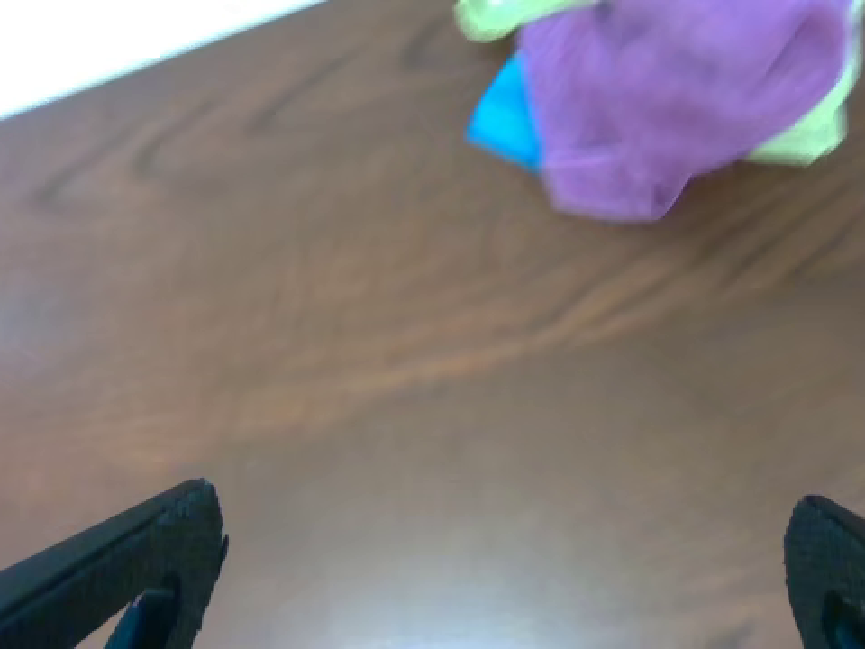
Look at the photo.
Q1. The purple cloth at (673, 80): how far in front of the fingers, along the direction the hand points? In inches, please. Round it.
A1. Approximately 12 in

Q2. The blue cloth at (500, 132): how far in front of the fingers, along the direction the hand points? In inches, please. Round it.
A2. Approximately 14 in

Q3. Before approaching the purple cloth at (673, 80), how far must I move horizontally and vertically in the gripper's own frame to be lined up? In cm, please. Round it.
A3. Right by 10 cm and up by 6 cm

